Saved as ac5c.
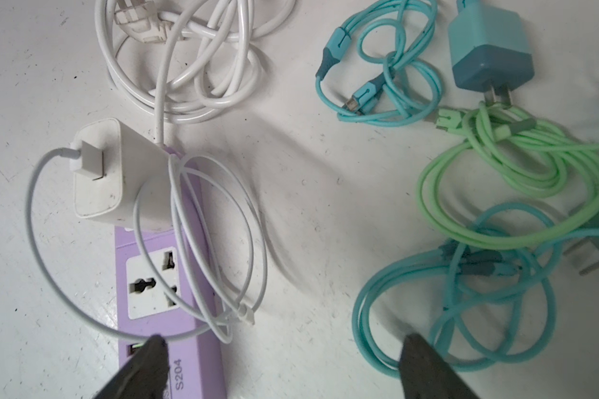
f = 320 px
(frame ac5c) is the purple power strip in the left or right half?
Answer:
left
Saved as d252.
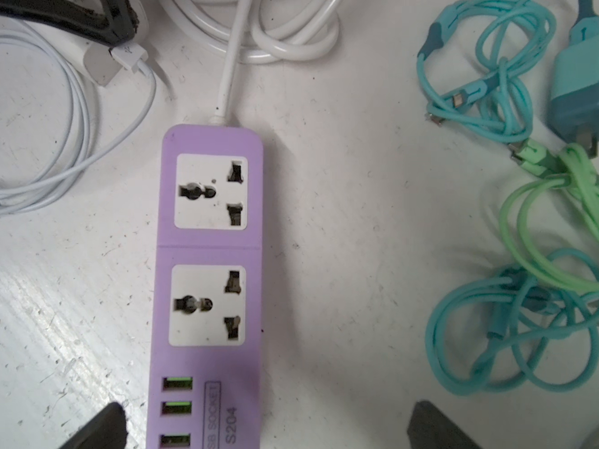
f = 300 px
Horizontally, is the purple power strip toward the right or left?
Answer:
left
